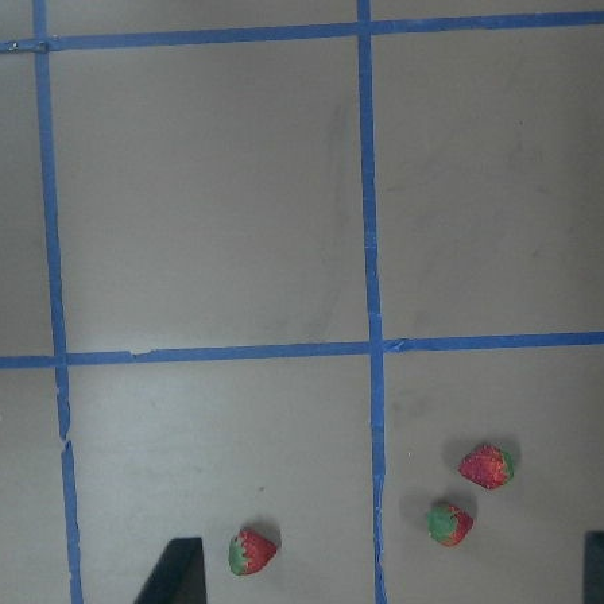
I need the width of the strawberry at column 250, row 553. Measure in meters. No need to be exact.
0.03 m
